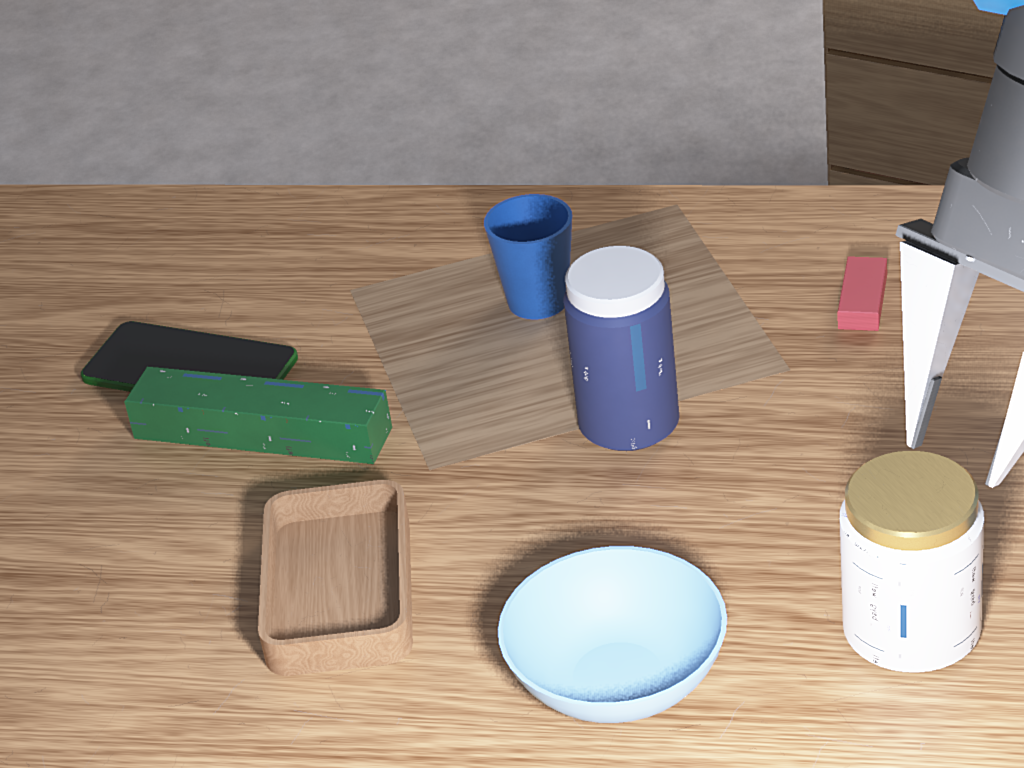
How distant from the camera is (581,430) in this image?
1.661 meters

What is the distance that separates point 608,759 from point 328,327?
51.7 centimetres

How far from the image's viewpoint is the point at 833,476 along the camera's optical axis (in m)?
1.605

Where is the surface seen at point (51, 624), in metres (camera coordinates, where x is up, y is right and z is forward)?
(-0.163, -0.312, 1.572)

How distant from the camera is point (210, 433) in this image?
5.566ft

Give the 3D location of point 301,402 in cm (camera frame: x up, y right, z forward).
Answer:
(-1.3, -15.2, 167.6)

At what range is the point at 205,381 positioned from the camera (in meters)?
1.709

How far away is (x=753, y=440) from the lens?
164.5 cm

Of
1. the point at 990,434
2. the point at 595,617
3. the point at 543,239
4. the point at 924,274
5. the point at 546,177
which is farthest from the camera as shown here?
the point at 546,177

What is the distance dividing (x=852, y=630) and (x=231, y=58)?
95.18 inches

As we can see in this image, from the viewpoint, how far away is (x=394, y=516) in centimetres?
161.8

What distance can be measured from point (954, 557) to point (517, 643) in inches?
10.97

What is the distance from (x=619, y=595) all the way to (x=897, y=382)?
1.002 ft

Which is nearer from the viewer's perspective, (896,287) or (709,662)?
(709,662)

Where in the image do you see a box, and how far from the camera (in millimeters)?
[260, 414], 1671 millimeters

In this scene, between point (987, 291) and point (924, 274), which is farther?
point (987, 291)

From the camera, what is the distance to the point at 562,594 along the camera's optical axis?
1.499 meters

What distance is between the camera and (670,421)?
5.398ft

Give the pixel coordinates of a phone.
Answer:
[182,354]
